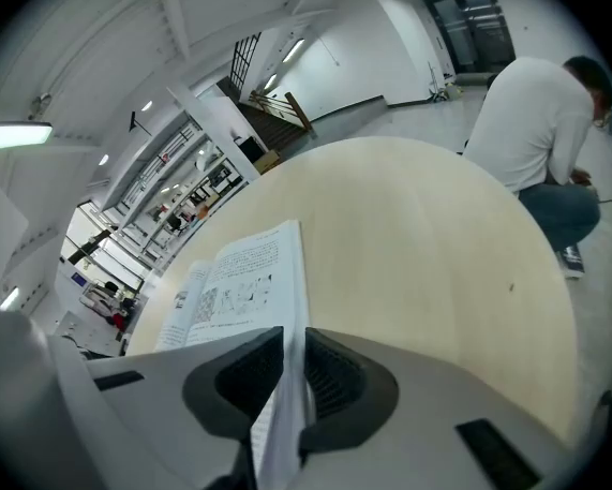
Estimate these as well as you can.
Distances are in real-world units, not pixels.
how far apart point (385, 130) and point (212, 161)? 300 cm
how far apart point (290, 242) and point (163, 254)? 297 cm
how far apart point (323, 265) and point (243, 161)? 268 cm
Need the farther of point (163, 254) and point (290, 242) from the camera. Point (163, 254)
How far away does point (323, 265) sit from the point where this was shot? 15 cm
